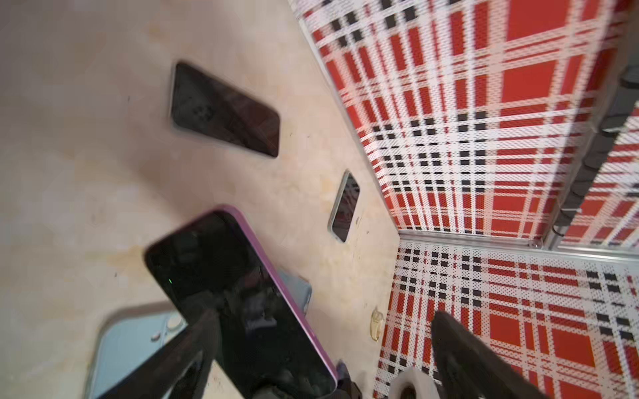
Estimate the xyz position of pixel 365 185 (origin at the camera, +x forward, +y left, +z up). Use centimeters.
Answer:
(63.4, -11.6, 3.2)

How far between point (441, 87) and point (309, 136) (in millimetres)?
297

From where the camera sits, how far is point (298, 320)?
0.475 ft

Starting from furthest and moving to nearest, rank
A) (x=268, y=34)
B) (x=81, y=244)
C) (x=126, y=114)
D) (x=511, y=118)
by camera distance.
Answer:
(x=511, y=118) → (x=268, y=34) → (x=126, y=114) → (x=81, y=244)

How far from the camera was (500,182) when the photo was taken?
1.937ft

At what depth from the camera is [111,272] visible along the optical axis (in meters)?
0.196

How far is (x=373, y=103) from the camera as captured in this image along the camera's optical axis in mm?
558

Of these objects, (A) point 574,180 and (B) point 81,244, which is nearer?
(B) point 81,244

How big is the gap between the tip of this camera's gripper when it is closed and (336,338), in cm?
48.2

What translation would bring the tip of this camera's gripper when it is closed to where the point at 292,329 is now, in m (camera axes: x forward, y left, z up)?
(0.051, 0.020, -0.029)

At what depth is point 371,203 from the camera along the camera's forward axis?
67.3 cm

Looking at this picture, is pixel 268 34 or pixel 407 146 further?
pixel 407 146

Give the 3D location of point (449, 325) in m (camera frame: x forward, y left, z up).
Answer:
(0.083, -0.046, -0.045)

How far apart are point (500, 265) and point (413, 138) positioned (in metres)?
0.500

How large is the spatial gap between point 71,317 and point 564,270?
100.4 cm

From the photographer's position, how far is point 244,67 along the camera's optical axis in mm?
306

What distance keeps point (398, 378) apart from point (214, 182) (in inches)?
10.28

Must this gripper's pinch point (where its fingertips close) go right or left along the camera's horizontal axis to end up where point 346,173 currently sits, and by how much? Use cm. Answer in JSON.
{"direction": "right", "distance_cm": 5.4}

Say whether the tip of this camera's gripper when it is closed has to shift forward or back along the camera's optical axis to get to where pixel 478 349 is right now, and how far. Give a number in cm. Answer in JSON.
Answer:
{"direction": "back", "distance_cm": 2.3}

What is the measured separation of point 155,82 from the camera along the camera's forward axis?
221mm

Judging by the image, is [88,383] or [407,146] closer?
[88,383]

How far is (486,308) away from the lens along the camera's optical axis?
683 millimetres

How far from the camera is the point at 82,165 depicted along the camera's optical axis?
18.1cm

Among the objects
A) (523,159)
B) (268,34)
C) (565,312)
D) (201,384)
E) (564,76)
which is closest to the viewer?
(201,384)

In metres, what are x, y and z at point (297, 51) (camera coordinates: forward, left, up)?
(0.393, 0.048, 0.239)

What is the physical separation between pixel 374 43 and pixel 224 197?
40.2cm

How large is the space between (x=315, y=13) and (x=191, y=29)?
28.0cm
